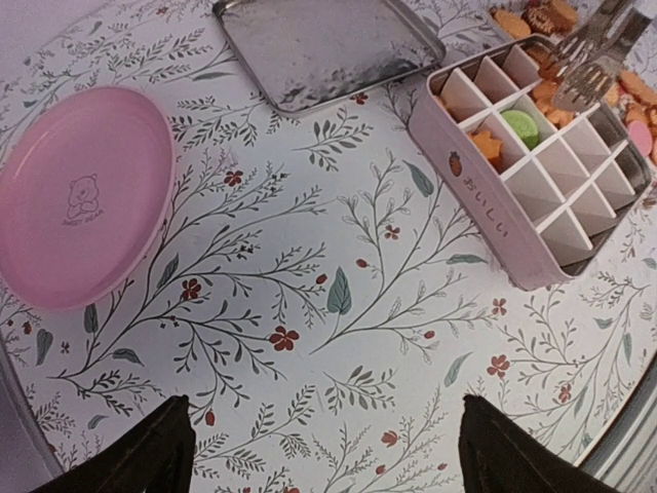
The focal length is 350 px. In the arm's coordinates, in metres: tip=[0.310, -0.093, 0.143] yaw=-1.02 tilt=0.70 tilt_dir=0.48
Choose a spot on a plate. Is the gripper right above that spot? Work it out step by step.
Plate: pixel (87, 175)
Going straight down, the gripper lands at: (316, 369)
Gap right in the image ~ -0.199 m
Gap up in the image ~ 0.146 m
Image right, in the arm's axes = (cos(yaw), sin(yaw)) = (cos(-1.02), sin(-1.02)) = (0.523, -0.852)
Image up, in the arm's axes = (-sin(yaw), cos(yaw)) = (0.852, 0.523)
Move = gap right * image right + gap up * image up = -0.199 * (0.523, -0.852) + 0.146 * (0.852, 0.523) = (0.020, 0.246) m
Goal = tip + move = (0.310, -0.093) + (0.020, 0.246) = (0.330, 0.153) m
Length of the move = sqrt(0.020**2 + 0.246**2) = 0.247 m
Lined up (within 0.02 m)? 0.247 >= 0.02, so no
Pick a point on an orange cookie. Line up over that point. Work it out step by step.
Orange cookie: pixel (511, 23)
Going straight down, the gripper lands at: (316, 369)
Gap right in the image ~ 0.222 m
Gap up in the image ~ 0.347 m
Image right, in the arm's axes = (cos(yaw), sin(yaw)) = (cos(-1.02), sin(-1.02)) = (0.523, -0.852)
Image up, in the arm's axes = (-sin(yaw), cos(yaw)) = (0.852, 0.523)
Move = gap right * image right + gap up * image up = 0.222 * (0.523, -0.852) + 0.347 * (0.852, 0.523) = (0.412, -0.008) m
Goal = tip + move = (0.310, -0.093) + (0.412, -0.008) = (0.722, -0.101) m
Length of the move = sqrt(0.412**2 + (-0.008)**2) = 0.412 m
Lined up before the move (within 0.02 m)? 0.412 >= 0.02, so no
